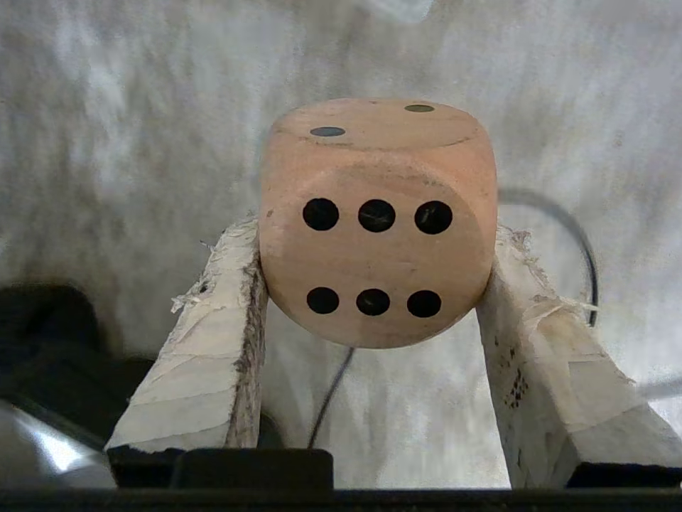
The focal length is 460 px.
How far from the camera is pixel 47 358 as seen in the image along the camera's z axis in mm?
322

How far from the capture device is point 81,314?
1.584 feet

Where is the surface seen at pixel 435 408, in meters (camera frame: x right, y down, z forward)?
(0.110, 0.180, 0.539)

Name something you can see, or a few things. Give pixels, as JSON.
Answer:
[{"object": "tan die", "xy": [375, 224]}]

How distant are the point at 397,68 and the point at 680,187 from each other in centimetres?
31.6

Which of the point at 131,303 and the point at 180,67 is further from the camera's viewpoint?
the point at 131,303

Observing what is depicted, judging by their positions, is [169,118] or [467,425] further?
[467,425]

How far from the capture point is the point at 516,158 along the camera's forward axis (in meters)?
0.463

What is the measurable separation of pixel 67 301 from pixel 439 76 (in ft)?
1.456

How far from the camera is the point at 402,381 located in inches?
20.82

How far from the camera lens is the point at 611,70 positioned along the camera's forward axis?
0.442 meters

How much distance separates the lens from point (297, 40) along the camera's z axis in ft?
1.442

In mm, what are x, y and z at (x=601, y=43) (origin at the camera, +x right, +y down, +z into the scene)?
(247, -202, 436)

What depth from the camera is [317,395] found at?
534 mm

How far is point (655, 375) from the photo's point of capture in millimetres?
532

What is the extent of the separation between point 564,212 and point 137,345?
1.621 ft
